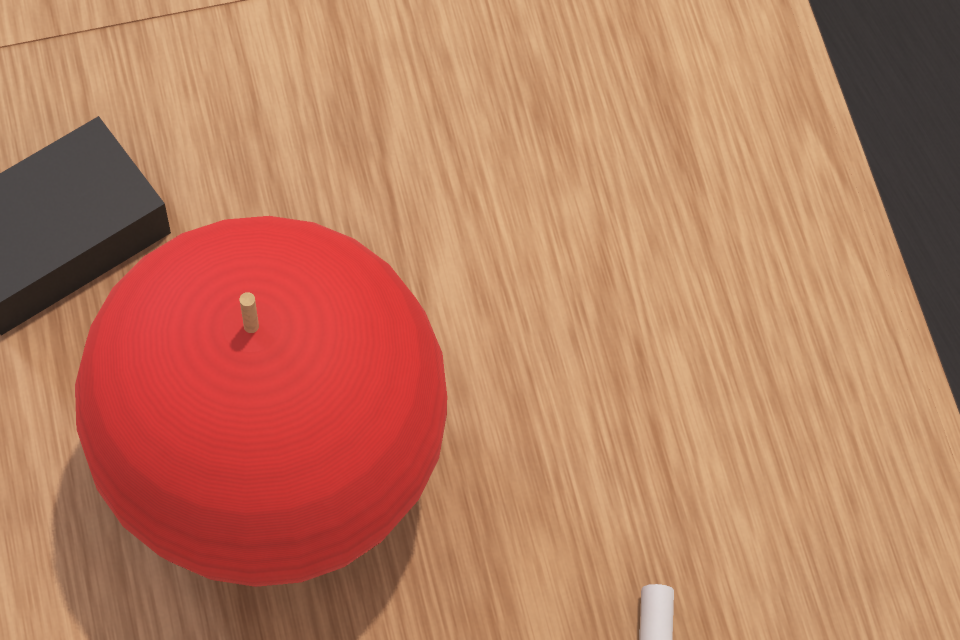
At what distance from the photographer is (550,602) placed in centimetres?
42.8

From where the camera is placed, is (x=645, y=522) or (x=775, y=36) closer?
(x=645, y=522)

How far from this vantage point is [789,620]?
42.8 cm

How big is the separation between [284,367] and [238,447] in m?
0.01

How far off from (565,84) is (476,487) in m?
0.09

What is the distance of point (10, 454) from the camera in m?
0.44

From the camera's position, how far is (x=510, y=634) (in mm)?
426

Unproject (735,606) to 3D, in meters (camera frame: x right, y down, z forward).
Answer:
(0.047, 0.053, 0.429)

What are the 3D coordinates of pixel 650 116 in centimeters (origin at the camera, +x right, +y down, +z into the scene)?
(3.5, -4.1, 47.4)

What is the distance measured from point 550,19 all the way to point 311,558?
14.2cm

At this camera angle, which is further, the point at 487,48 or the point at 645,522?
the point at 487,48

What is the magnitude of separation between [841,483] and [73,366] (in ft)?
0.49

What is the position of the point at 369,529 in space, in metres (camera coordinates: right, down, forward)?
(-0.019, 0.036, 0.397)

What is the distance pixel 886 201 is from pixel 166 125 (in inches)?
67.43

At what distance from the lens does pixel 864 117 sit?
7.101 feet

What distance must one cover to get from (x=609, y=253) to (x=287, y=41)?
81 millimetres

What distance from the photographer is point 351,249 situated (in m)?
0.40

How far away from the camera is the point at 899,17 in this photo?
87.14 inches

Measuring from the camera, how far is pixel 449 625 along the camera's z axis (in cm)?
42.6

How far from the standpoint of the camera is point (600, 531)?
43.5cm
